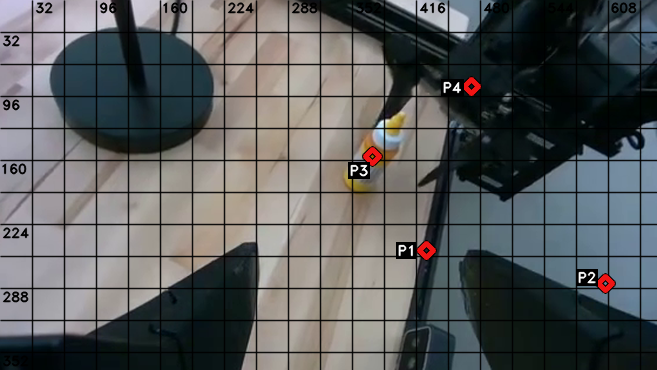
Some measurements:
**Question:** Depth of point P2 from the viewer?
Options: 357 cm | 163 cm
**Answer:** 163 cm

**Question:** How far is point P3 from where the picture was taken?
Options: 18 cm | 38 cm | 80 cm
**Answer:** 38 cm

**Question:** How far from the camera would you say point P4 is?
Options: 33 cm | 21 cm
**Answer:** 33 cm

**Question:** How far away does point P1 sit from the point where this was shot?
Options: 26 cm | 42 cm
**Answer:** 42 cm

